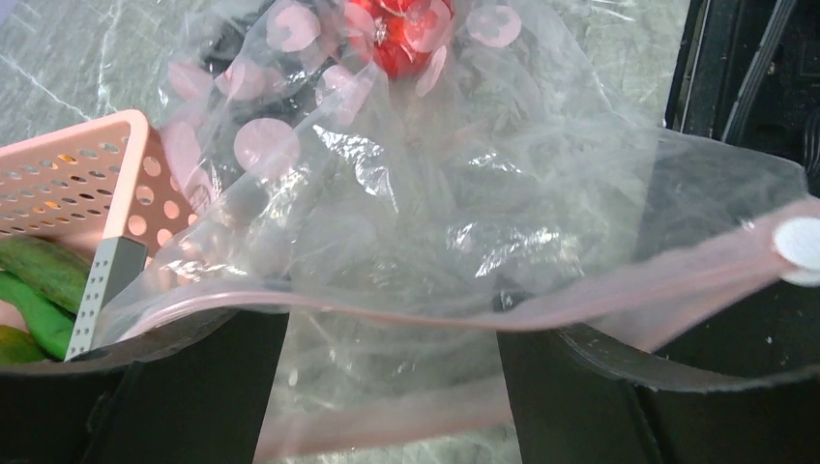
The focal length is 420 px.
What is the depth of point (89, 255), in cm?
28.6
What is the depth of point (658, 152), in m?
0.186
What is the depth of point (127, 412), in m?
0.063
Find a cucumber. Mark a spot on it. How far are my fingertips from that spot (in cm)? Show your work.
Where the fingertips would meet: at (391, 283), depth ~ 14.9 cm
Cucumber: at (46, 266), depth ~ 25.1 cm
Forward = object depth - fingertip depth = 25.1 - 14.9 = 10.2 cm
Right of the fingertips ~ -21.4 cm
Down from the fingertips ~ 0.2 cm
Distance = sqrt(forward**2 + right**2 + down**2) = sqrt(10.2**2 + (-21.4)**2 + 0.2**2) = 23.7 cm
